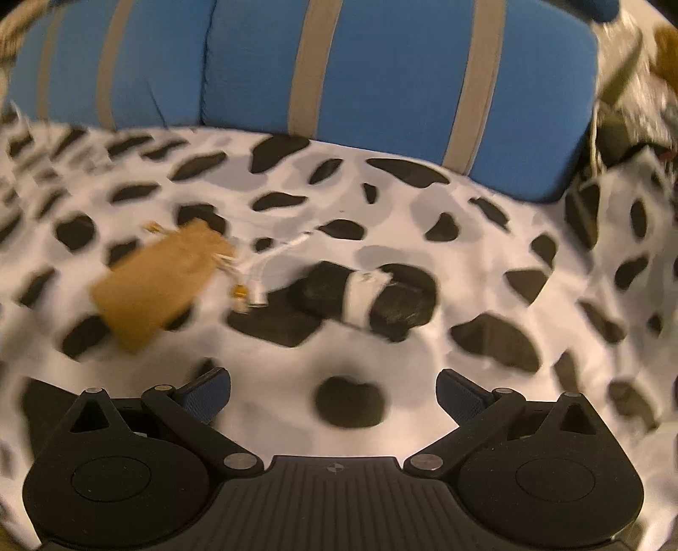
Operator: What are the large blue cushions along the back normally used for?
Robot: leaning back against
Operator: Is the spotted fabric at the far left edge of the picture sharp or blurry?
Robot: blurry
Operator: please estimate depth for the tan pouch at [159, 286]
No need to be exact.
Robot: 226 millimeters
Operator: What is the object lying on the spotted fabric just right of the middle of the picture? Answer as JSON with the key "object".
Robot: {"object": "black roll with a white band around it"}
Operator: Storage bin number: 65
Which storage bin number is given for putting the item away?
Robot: The item should go in storage bin number 65.
Operator: Tell me the distance from the viewpoint to the spot at pixel [250, 306]. No need to be exact.
Robot: 246 millimeters
